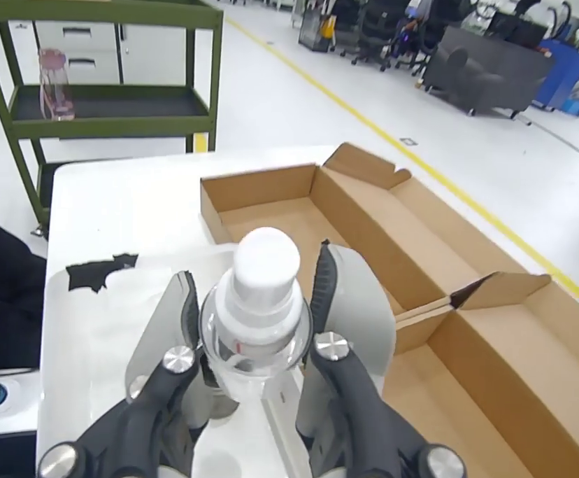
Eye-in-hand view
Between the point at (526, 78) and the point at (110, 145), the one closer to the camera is the point at (110, 145).
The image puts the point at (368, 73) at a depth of 13 ft.
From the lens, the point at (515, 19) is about 9 ft away.
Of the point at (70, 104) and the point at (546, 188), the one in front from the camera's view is the point at (70, 104).
